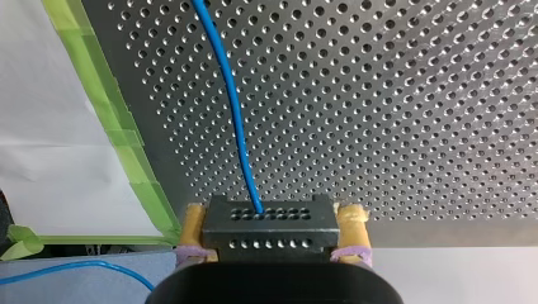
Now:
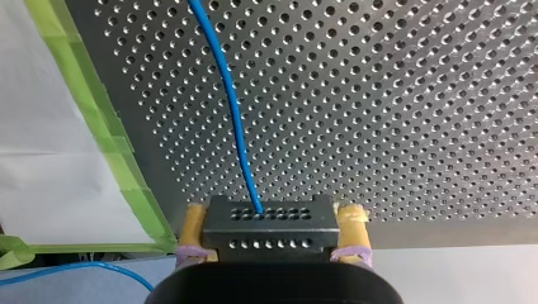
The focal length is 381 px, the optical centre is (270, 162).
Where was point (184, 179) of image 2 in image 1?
[193, 173]
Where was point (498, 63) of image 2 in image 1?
[510, 64]
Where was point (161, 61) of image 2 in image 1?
[173, 56]
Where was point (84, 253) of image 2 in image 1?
[91, 246]
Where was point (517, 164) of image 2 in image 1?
[527, 165]
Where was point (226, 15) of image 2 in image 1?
[238, 11]
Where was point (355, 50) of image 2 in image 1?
[367, 47]
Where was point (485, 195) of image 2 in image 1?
[494, 196]
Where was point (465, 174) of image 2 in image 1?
[474, 174]
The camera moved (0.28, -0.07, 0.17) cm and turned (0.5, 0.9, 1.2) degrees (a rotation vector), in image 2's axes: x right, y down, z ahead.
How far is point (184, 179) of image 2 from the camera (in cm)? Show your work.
In image 1: (193, 173)
Lens distortion: small
With the camera's turn undone = (193, 173) rotated by (-0.5, -0.9, -1.2) degrees = (187, 178)
Disparity in x = 187 − 184 = 3 px, too small to triangulate
Depth ≈ 50.0 cm
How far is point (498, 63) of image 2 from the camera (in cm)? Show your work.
In image 1: (510, 64)
Lens distortion: small
With the camera's turn undone = (510, 64) rotated by (-0.5, -0.9, -1.2) degrees = (499, 64)
Disparity in x = 499 − 498 = 1 px, too small to triangulate
Depth ≈ 35.6 cm
